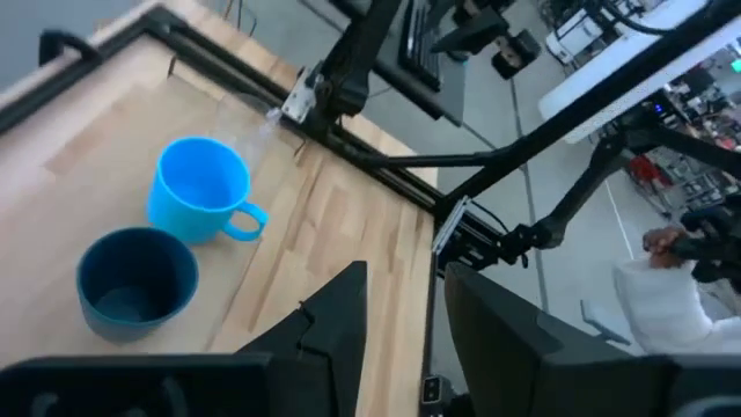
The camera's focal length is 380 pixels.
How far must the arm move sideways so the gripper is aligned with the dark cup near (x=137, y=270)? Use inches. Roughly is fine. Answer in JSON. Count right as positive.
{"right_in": -9}
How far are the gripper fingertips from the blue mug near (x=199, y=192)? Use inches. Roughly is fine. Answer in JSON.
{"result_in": 15}
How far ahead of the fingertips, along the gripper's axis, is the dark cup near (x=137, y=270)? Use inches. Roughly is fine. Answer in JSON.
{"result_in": 8}
